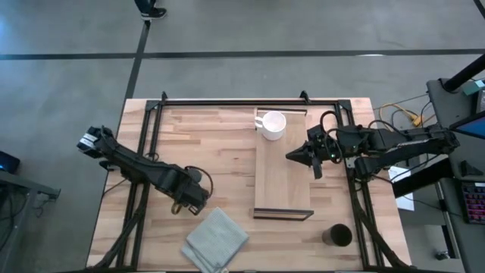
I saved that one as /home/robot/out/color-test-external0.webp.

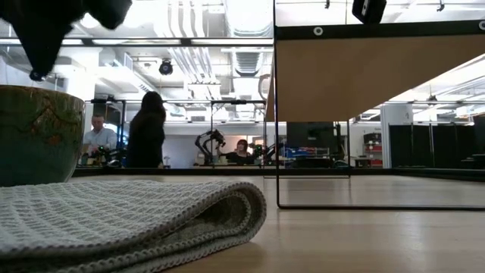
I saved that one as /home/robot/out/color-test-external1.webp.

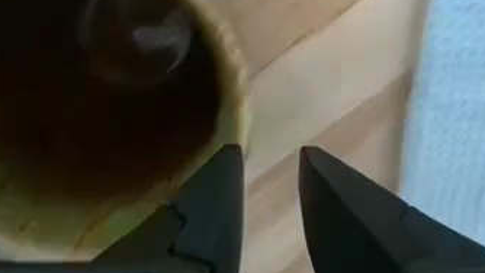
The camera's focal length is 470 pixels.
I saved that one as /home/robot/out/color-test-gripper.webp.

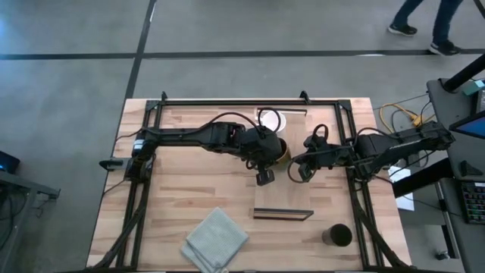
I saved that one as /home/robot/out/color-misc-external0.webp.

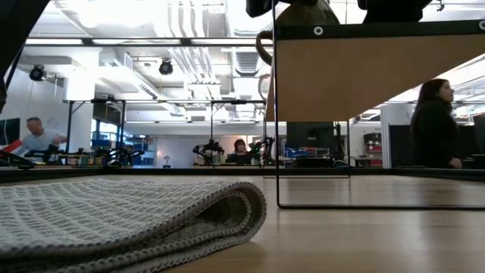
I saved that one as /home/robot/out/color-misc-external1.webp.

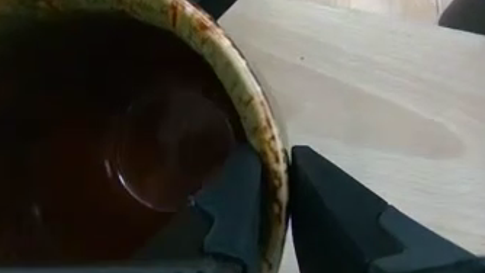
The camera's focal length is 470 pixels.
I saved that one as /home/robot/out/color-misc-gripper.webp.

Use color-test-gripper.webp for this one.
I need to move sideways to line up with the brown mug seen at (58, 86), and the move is 8.4 centimetres left.
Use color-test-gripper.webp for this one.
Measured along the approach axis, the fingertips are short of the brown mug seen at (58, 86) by 9.3 centimetres.
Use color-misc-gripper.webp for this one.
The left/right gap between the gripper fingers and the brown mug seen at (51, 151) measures 6.8 centimetres left.
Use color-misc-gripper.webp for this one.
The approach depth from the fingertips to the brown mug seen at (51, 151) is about 4.0 centimetres.
